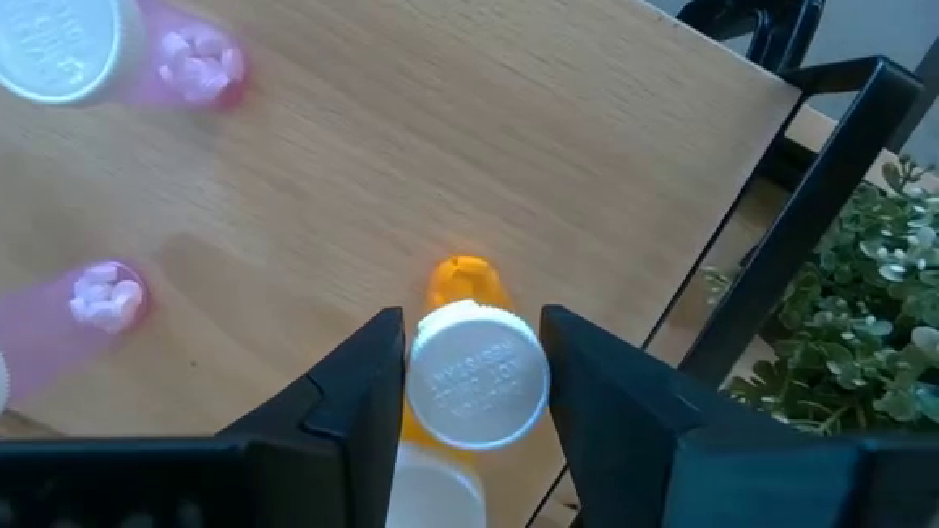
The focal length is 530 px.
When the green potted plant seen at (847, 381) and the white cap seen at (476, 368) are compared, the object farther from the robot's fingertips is the green potted plant.
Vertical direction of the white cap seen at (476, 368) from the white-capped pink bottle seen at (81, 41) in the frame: down
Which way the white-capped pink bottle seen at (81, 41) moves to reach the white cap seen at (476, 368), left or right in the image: right.
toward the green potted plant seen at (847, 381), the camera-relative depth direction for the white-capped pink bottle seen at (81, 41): farther
